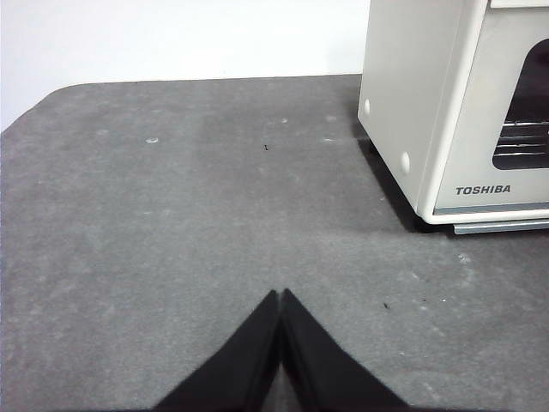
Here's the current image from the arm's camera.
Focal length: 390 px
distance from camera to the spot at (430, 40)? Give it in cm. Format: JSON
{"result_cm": 26.7}
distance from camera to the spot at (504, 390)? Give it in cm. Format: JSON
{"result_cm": 21.7}
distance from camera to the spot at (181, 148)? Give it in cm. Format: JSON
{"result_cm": 47.3}
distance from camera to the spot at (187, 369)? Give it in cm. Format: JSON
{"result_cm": 23.2}
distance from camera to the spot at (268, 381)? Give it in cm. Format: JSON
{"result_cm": 9.7}
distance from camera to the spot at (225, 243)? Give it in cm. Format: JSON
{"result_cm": 32.7}
